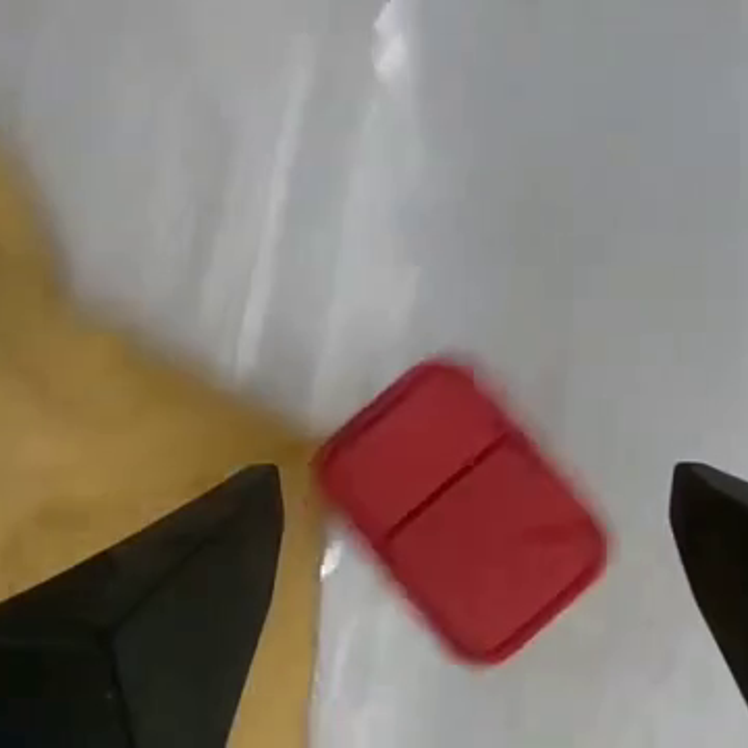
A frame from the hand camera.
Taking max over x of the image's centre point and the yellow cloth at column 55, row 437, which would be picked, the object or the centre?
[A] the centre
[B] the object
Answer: [A] the centre
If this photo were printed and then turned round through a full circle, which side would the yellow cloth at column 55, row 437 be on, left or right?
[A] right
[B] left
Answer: [B] left
